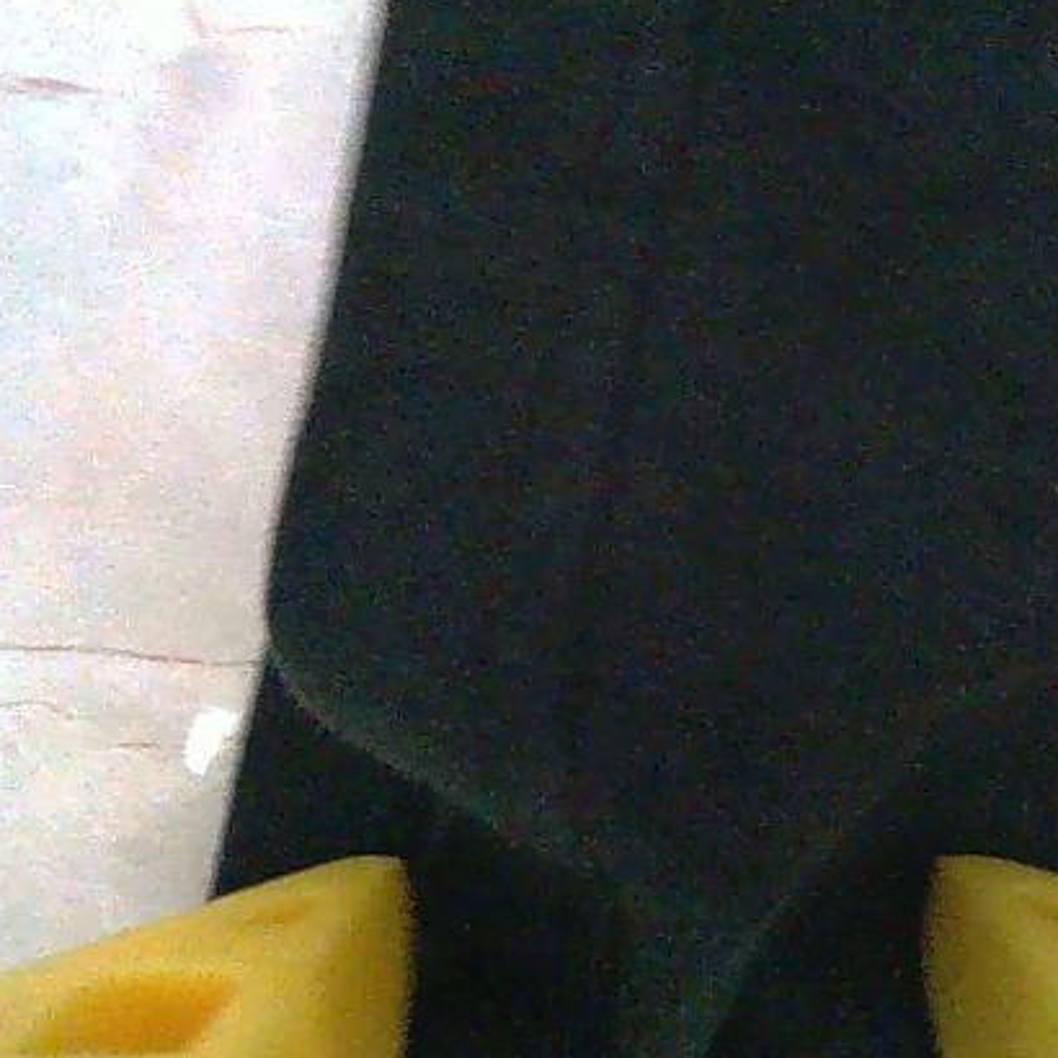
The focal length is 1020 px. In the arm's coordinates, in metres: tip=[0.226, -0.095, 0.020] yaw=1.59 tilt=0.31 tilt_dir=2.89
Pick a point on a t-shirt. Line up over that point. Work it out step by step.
T-shirt: at (703, 550)
Spot straight below the gripper: (666, 890)
Gap right in the picture ≈ 0.004 m
Gap up in the picture ≈ 0.033 m
Picture right, in the arm's axes = (cos(yaw), sin(yaw)) = (cos(1.59), sin(1.59)) = (-0.019, 1.000)
Picture up, in the arm's axes = (-sin(yaw), cos(yaw)) = (-1.000, -0.019)
Move = gap right * picture right + gap up * picture up = 0.004 * (-0.019, 1.000) + 0.033 * (-1.000, -0.019) = (-0.033, 0.003) m
Target = tip + move = (0.226, -0.095) + (-0.033, 0.003) = (0.193, -0.092) m
Length of the move = sqrt((-0.033)^2 + 0.003^2) = 0.033 m
Lined up to begin with (within 0.02 m)? 0.033 >= 0.02, so no
